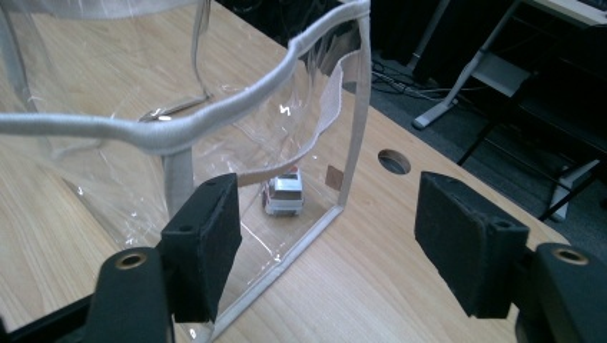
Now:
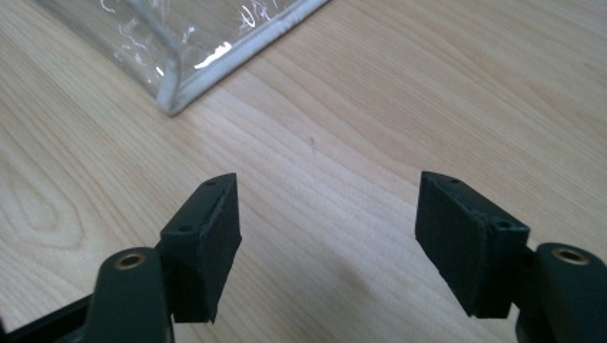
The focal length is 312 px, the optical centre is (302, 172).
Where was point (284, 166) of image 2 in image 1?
out of view
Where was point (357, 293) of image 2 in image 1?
out of view
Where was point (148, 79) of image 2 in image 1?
hidden
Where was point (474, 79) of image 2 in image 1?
[405, 317]
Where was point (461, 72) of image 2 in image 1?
[397, 310]
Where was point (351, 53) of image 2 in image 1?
[323, 292]
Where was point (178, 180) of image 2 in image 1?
out of view
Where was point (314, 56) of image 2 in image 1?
[298, 295]
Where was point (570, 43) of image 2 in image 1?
hidden
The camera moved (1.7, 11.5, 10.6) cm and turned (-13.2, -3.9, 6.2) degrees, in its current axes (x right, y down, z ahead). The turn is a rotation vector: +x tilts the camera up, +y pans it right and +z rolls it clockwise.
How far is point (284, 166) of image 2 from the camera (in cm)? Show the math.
In image 1: out of view, so can't triangulate
Depth by eye ~ 15.2 cm
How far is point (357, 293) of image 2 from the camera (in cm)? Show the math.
In image 1: out of view, so can't triangulate
Depth by eye ~ 12.7 cm
